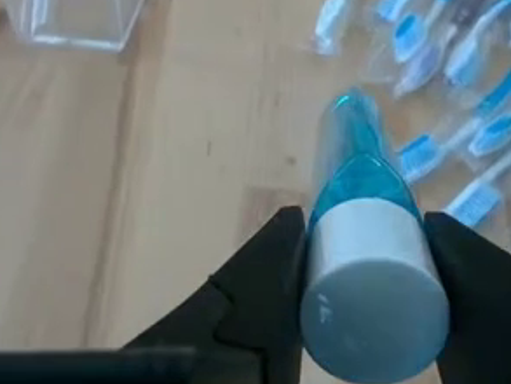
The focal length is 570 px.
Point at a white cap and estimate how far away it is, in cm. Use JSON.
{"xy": [372, 302], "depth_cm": 8.0}
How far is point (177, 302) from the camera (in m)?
0.25
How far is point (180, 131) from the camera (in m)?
0.29
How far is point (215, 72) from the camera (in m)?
0.32
